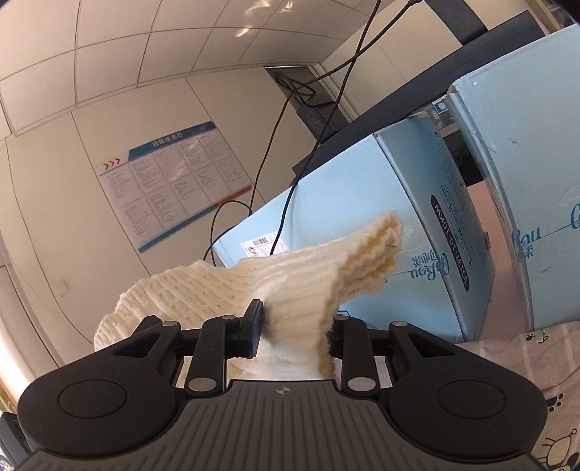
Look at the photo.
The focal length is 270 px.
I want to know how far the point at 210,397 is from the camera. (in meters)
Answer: 0.054 m from the camera.
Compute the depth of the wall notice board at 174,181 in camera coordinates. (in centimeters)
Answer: About 200.0 cm.
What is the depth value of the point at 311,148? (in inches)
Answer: About 118.6 in.
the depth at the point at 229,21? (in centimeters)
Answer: I'd estimate 177.5 cm.
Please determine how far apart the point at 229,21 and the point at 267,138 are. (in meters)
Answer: Close to 1.288 m.
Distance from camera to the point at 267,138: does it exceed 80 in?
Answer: Yes
